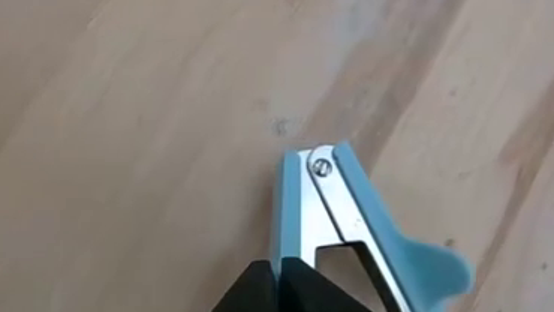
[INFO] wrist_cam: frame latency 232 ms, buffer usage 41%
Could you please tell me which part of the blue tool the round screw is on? On the metal near its top end
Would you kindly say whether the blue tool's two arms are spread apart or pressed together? The two arms are spread apart.
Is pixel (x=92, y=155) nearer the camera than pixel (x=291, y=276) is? no
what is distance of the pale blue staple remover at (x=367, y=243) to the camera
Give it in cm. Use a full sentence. From the lens, the pale blue staple remover at (x=367, y=243) is about 12.7 cm away.
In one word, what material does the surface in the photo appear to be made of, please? Wood
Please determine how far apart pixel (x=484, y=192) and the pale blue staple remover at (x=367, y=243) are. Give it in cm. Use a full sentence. Pixel (x=484, y=192) and the pale blue staple remover at (x=367, y=243) sit about 5.1 cm from each other.
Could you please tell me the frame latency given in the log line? 232 ms
